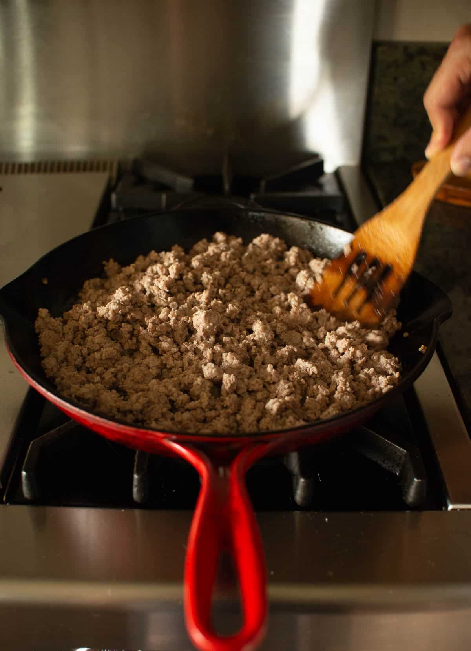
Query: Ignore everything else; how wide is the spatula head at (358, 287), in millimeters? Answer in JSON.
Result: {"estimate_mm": 69}
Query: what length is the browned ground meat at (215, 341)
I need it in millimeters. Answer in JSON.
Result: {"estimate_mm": 250}
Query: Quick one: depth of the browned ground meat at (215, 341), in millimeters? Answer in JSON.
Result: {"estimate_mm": 656}
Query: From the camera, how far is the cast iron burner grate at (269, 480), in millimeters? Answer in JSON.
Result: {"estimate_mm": 603}
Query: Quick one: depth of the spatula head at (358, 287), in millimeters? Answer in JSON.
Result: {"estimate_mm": 689}
